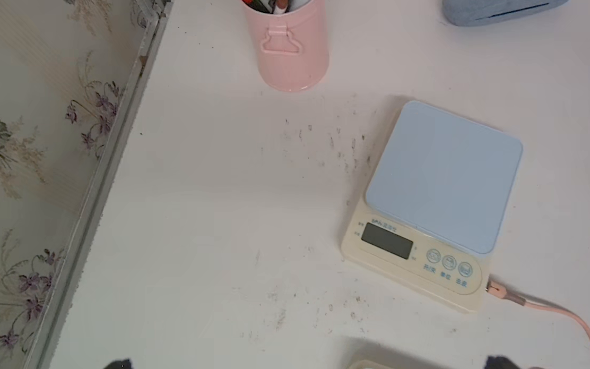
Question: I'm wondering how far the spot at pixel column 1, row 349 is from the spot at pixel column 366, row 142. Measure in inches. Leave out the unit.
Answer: 17.1

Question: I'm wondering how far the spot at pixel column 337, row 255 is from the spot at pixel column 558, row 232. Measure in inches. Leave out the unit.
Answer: 8.7

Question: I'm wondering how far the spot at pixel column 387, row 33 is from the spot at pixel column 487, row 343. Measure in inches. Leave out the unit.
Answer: 14.0

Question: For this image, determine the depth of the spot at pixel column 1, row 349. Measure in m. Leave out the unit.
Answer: 0.382

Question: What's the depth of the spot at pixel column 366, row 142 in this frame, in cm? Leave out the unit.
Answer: 40.7

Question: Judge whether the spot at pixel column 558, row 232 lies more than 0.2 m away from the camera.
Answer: yep

